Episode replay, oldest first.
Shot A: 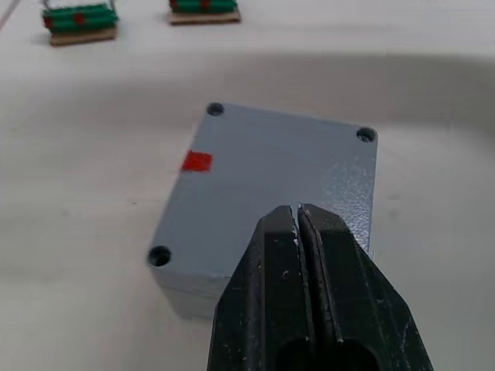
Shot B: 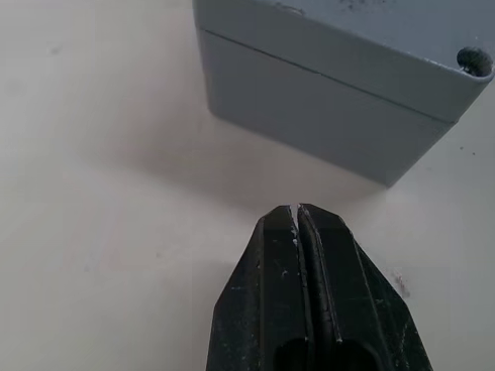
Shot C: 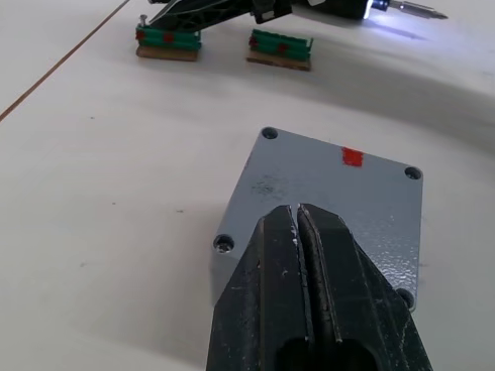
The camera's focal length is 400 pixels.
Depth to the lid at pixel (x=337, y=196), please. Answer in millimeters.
161 mm
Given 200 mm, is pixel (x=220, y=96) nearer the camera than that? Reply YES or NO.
NO
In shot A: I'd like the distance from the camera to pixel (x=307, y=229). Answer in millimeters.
79 mm
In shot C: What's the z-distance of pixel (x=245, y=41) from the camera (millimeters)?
319 mm
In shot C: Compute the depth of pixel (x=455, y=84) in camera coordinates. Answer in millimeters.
314 mm
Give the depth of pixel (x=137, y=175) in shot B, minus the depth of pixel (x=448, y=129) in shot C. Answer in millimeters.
-151 mm
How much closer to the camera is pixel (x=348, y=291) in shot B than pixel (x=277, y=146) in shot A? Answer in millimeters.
90 mm
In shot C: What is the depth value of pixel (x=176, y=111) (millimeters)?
263 mm
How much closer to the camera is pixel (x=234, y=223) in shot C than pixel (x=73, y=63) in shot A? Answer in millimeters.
113 mm
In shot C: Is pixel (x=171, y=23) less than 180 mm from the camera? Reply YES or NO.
NO
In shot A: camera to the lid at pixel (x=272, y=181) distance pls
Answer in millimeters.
143 mm
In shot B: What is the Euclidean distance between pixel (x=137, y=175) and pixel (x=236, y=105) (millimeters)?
39 mm
